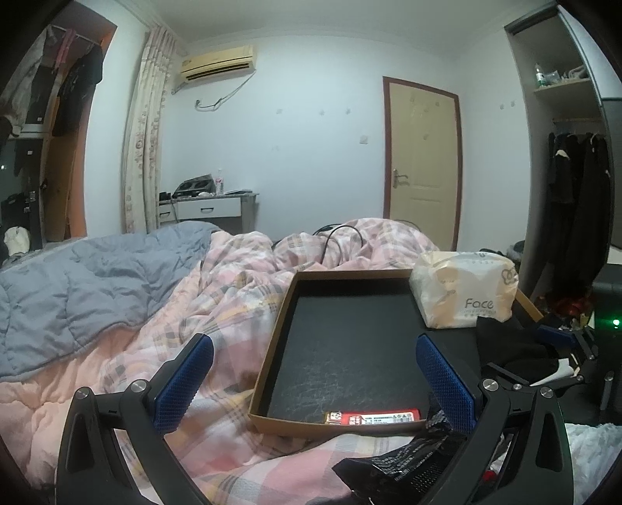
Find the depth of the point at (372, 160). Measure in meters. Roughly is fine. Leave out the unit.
2.0
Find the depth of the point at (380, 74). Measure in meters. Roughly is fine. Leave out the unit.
1.7
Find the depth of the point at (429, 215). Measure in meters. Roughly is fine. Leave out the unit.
2.2
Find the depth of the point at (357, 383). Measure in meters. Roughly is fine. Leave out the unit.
0.2
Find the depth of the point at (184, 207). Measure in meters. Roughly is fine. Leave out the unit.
1.6
